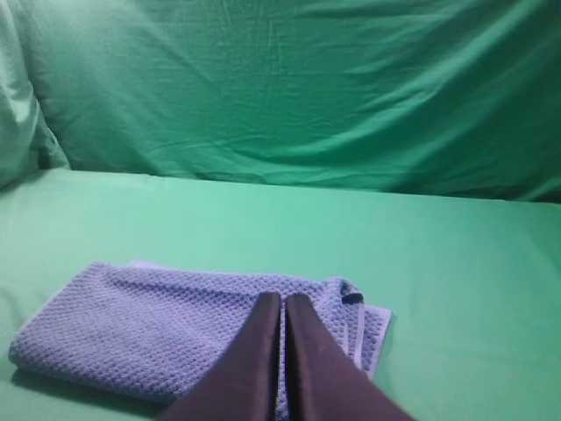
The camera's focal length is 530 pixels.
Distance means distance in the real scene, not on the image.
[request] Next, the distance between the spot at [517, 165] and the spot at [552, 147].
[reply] 5.4 centimetres
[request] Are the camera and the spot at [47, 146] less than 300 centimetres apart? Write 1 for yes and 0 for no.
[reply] 1
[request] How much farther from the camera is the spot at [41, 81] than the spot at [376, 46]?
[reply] 29.3 centimetres
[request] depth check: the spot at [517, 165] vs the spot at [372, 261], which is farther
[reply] the spot at [517, 165]
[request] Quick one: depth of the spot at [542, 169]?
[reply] 81.5 centimetres
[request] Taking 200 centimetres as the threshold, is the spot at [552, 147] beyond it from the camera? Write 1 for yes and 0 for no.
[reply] 0
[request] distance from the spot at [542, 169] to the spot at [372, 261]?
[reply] 34.1 centimetres
